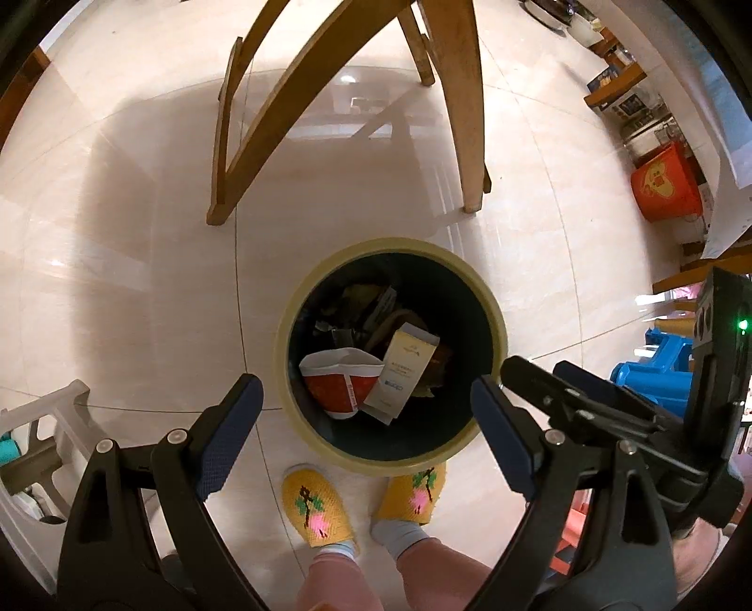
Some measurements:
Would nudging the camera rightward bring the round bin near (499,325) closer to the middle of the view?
yes
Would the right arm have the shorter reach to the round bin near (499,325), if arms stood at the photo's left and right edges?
yes
